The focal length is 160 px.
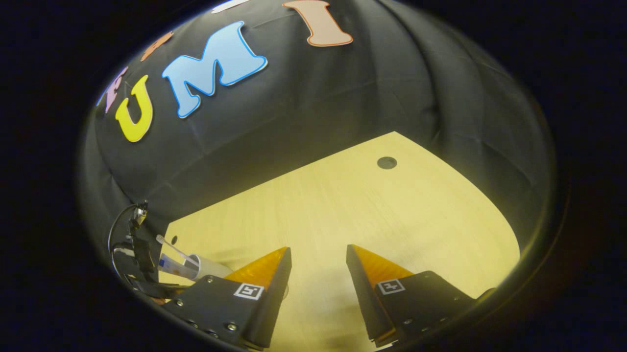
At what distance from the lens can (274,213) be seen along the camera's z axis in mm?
384

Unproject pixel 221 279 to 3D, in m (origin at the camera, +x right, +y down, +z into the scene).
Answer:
(-0.052, 0.060, 0.072)

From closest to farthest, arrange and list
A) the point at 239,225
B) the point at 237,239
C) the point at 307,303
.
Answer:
1. the point at 307,303
2. the point at 237,239
3. the point at 239,225

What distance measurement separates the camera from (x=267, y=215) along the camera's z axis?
38.6 cm

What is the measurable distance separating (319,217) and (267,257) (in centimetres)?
21.8

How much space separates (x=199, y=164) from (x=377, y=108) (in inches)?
25.76

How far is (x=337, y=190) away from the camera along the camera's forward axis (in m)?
0.377

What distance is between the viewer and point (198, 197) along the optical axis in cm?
56.4

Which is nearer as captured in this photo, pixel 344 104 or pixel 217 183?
pixel 344 104

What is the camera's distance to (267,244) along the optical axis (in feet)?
1.020

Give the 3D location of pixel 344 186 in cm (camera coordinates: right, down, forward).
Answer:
(8.6, -1.4, 37.9)

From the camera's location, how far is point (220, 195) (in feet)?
1.881

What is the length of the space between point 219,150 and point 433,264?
624 mm

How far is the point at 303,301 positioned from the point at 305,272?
0.060 m

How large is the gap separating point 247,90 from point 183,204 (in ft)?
2.000

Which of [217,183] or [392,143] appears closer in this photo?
[392,143]

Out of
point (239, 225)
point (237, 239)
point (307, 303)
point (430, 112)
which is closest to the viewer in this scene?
point (307, 303)

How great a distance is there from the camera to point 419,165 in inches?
13.42

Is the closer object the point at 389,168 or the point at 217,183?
the point at 389,168

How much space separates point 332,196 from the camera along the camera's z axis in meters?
0.366

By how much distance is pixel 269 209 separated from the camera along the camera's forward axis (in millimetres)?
405

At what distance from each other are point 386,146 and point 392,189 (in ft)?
0.707

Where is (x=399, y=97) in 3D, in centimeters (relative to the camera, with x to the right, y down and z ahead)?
(31.9, -37.5, 41.0)
